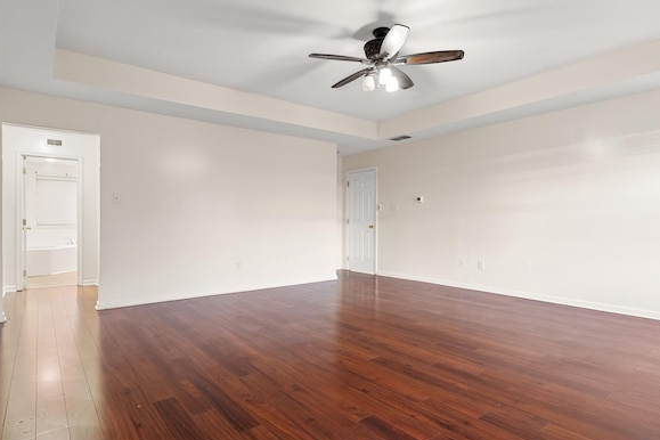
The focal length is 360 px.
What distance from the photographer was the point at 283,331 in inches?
137

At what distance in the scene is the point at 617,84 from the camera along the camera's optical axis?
382cm

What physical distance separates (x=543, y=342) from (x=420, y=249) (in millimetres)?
3195

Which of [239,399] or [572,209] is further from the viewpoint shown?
[572,209]

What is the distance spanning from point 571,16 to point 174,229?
15.8ft

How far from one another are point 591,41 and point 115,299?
19.0ft

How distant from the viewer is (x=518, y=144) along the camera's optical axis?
5114 millimetres

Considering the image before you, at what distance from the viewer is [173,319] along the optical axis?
12.6 ft

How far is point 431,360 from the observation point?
2805 mm

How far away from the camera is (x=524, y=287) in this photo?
16.6 ft

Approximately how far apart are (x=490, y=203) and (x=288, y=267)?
332 centimetres

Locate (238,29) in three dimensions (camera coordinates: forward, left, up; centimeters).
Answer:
(312, 80, 166)

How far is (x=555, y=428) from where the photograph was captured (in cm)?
192

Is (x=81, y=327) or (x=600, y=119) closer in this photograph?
(x=81, y=327)

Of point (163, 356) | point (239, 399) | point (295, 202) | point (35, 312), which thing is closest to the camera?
point (239, 399)

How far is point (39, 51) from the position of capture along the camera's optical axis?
300 centimetres

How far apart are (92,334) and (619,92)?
604 centimetres

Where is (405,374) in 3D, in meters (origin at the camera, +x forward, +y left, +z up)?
(2.55, -0.53, -1.10)

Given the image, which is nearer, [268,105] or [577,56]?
[577,56]

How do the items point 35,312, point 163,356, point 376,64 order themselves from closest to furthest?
point 163,356 < point 376,64 < point 35,312

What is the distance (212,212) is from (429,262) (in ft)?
12.0

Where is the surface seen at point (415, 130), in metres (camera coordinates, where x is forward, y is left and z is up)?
(5.64, -1.33, 1.39)

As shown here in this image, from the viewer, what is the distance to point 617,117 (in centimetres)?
428
